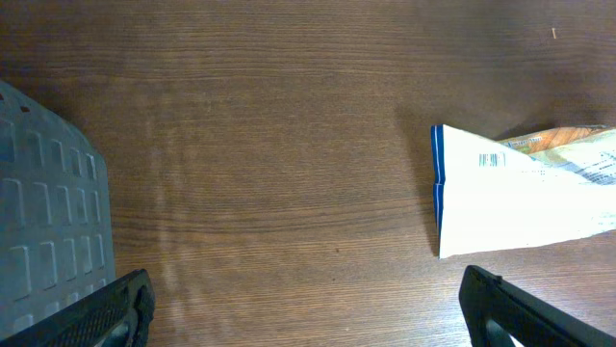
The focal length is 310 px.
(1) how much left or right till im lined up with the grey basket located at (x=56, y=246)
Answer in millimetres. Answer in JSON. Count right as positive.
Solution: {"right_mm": -174}
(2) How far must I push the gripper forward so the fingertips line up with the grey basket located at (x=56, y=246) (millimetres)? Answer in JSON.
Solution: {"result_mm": 99}
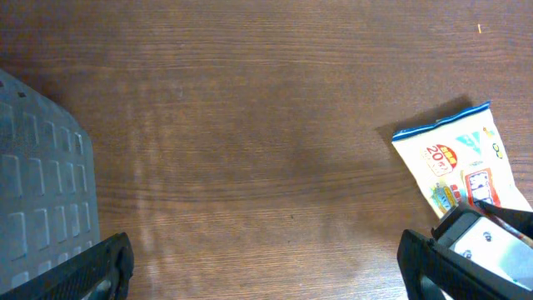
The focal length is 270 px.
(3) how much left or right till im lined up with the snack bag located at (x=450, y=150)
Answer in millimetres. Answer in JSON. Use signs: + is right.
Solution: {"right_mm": 214}
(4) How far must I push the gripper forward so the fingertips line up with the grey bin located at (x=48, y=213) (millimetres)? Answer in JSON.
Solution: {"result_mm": 98}
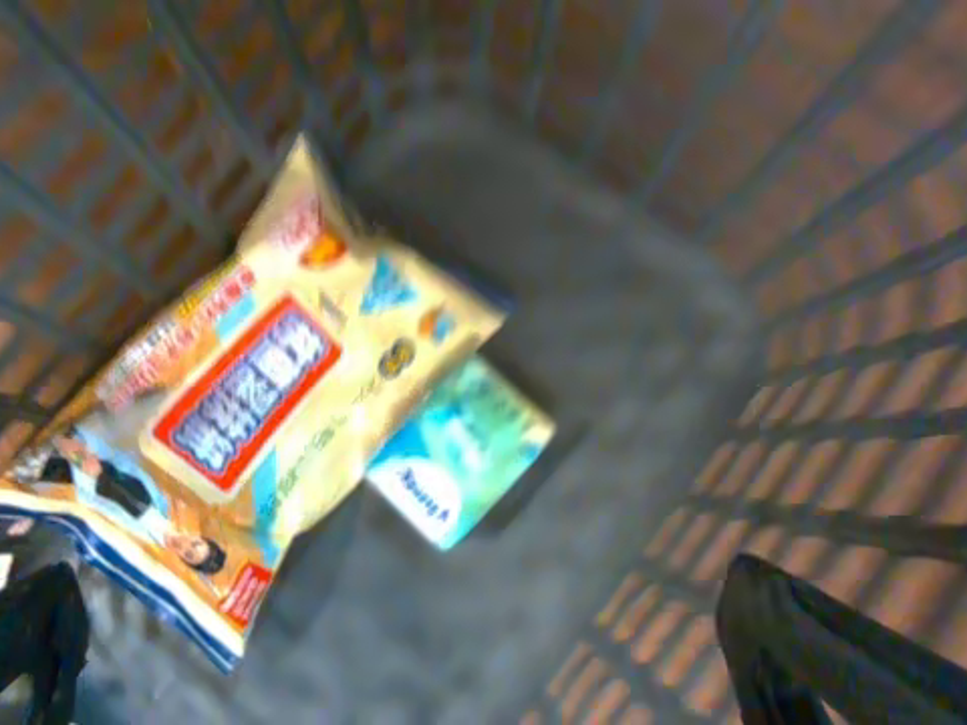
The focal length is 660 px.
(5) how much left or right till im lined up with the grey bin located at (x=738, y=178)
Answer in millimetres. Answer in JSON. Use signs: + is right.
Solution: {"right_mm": 132}
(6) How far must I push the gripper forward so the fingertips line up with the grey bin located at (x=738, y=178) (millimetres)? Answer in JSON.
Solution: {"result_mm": 194}
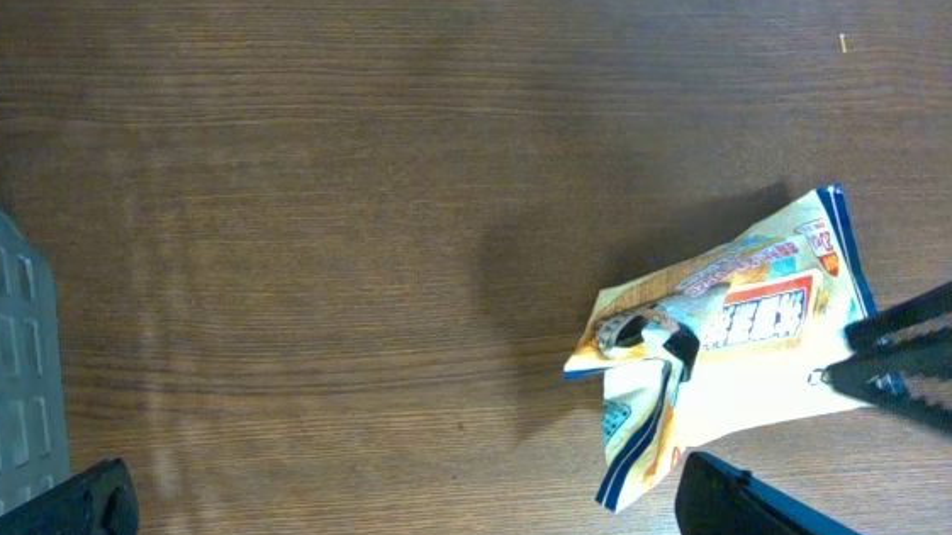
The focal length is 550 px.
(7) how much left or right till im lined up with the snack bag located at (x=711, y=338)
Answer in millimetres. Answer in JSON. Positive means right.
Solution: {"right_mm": 158}
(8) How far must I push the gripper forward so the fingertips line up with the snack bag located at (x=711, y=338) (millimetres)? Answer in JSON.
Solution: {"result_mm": 177}
